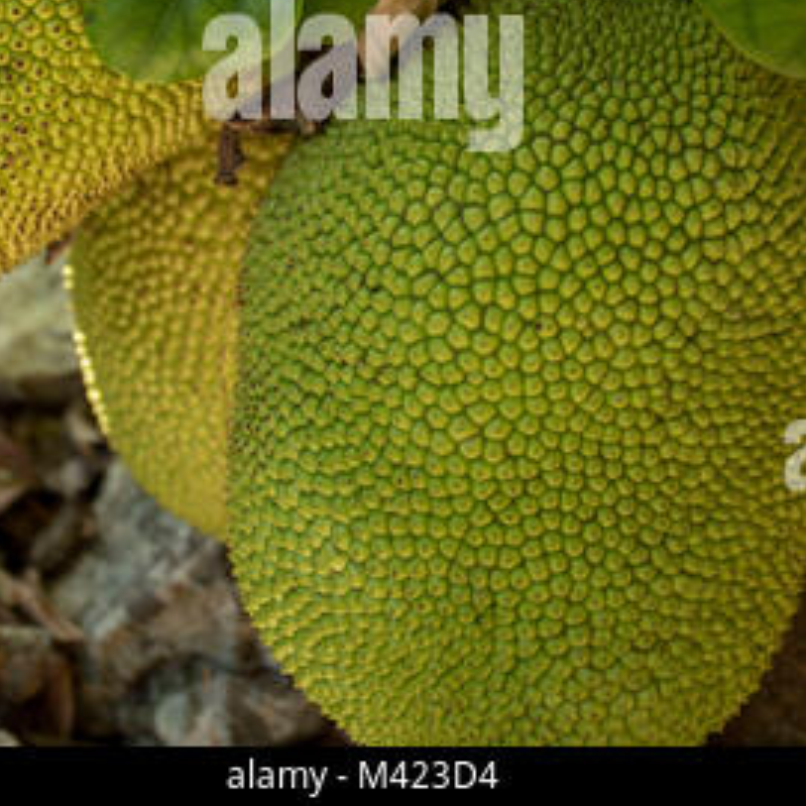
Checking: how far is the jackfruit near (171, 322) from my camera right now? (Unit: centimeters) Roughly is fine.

91

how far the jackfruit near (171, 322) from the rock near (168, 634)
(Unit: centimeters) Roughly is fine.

22

